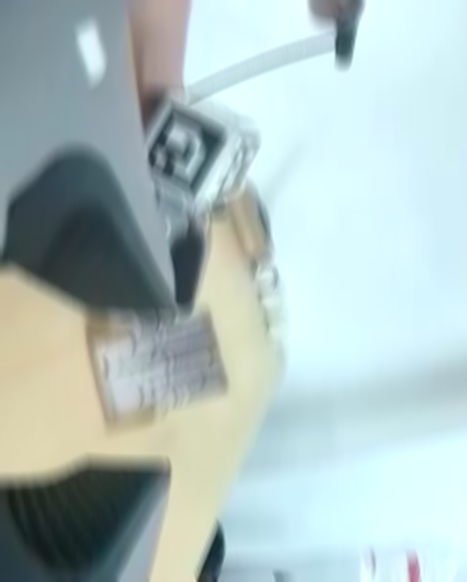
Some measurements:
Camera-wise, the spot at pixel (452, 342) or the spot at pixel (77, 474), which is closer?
spot at pixel (77, 474)

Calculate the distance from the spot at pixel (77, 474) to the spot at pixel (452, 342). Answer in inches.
44.5

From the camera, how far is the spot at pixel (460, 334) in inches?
32.8

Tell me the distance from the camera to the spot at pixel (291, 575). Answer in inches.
36.7

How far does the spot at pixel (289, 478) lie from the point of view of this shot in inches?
33.3

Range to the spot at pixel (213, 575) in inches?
42.1

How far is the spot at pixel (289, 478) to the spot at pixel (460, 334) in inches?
32.3

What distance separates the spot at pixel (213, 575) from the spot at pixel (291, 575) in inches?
17.6

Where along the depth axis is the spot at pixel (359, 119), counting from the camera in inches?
35.3

